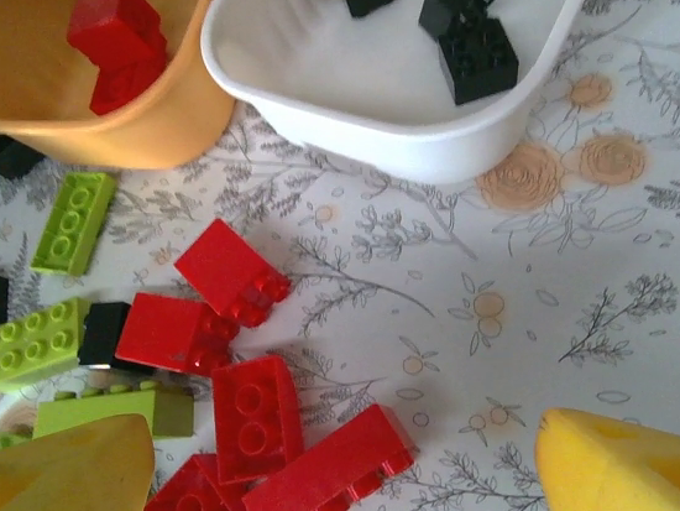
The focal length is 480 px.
**The point at (x=352, y=50) and the reds at (x=255, y=415): which is further from the camera?**
point at (x=352, y=50)

**The point at (x=351, y=43) and the bench at (x=556, y=328): which is further from the camera?**
point at (x=351, y=43)

**The point at (x=523, y=155) and the point at (x=362, y=29): which is further from the camera?**
point at (x=362, y=29)

**The point at (x=16, y=485) and the point at (x=314, y=119): which is further from the camera?**
point at (x=314, y=119)

